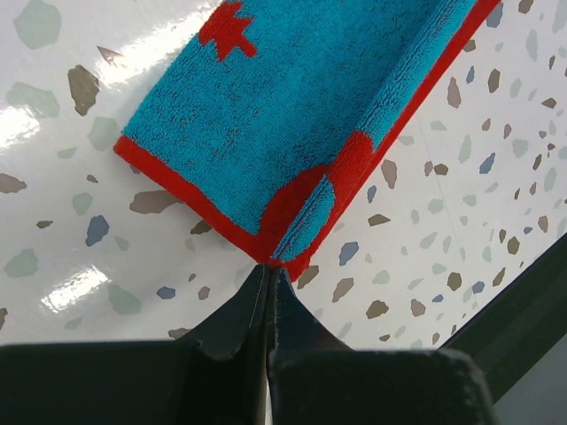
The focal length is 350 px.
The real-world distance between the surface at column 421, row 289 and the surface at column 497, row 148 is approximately 12.5 centimeters.
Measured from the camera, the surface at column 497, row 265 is 30.2 centimeters away.
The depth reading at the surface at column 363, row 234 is 23.4 centimeters.
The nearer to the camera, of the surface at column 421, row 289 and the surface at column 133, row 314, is the surface at column 133, row 314.
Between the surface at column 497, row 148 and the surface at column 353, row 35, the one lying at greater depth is the surface at column 497, row 148.
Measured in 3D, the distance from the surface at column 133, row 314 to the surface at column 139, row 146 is 9.0 centimeters.
